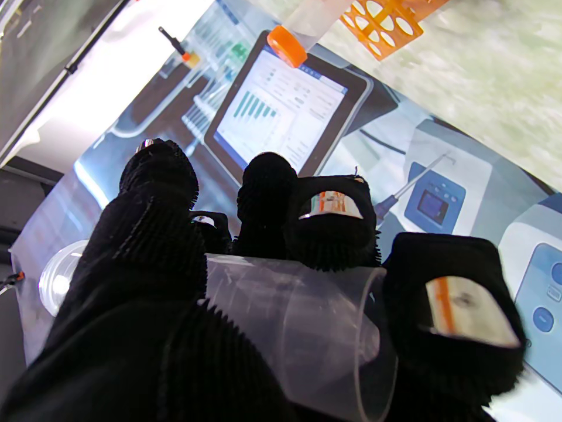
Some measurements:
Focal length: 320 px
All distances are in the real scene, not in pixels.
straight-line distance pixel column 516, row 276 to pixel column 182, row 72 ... 98.1 cm.
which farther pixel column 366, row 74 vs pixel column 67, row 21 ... Pixel column 67, row 21.
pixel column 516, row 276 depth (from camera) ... 51.2 cm.
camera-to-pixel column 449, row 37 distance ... 31.9 cm.
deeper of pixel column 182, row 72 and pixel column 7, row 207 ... Pixel column 7, row 207.
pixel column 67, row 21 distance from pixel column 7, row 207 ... 200.3 cm.
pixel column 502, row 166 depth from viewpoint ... 57.6 cm.
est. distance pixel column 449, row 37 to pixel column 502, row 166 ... 34.9 cm.
